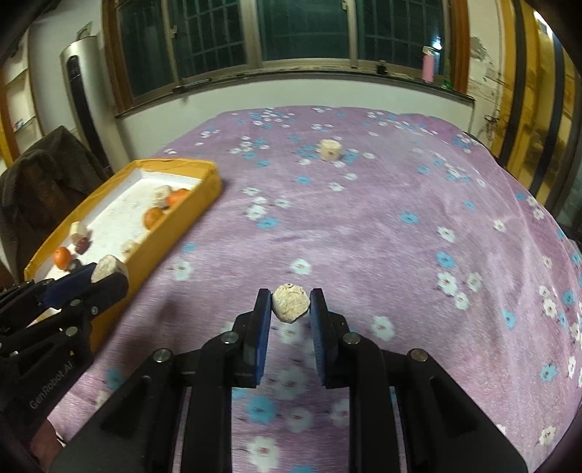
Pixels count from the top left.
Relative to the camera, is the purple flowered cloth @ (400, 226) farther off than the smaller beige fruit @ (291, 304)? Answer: Yes.
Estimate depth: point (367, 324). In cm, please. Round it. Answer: About 16 centimeters.
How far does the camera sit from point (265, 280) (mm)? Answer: About 192 millimeters.
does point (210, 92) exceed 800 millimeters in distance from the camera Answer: Yes.
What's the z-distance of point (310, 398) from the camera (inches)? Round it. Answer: About 5 inches.
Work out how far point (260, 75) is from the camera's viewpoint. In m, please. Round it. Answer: About 1.05 meters.
